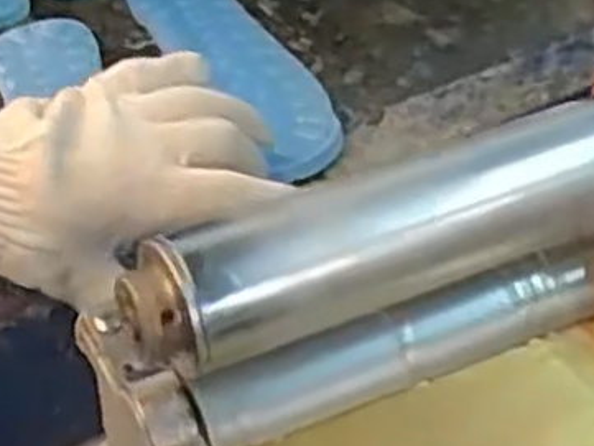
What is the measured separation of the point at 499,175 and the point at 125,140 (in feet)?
0.602

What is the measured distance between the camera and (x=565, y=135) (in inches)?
13.37

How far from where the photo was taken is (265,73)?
62.6 cm

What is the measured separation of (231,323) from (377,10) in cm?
43.4

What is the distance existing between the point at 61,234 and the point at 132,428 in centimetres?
13.6

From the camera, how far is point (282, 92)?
0.610m

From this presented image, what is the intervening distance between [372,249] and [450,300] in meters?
0.049

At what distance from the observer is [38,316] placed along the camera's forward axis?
1.605ft

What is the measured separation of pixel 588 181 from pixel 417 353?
71mm

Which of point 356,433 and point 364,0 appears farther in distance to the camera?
point 364,0

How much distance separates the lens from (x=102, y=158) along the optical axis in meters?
0.450

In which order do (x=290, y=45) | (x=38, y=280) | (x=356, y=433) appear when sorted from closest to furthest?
(x=356, y=433) < (x=38, y=280) < (x=290, y=45)

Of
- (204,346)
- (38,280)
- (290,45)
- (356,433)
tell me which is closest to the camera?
(204,346)

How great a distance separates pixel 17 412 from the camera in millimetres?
510

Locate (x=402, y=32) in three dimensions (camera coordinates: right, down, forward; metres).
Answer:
(0.062, -0.113, 0.667)

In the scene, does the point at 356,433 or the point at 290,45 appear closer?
the point at 356,433

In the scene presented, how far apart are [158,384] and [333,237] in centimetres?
6.6

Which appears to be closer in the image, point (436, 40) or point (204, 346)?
point (204, 346)

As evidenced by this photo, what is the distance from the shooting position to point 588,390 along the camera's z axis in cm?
34.1

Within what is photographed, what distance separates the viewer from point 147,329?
0.938 feet

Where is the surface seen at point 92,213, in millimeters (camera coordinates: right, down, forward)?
(-81, -4, 440)

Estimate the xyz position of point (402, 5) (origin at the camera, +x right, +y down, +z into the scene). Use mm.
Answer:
(64, -134, 696)

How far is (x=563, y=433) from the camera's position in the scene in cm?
32.6
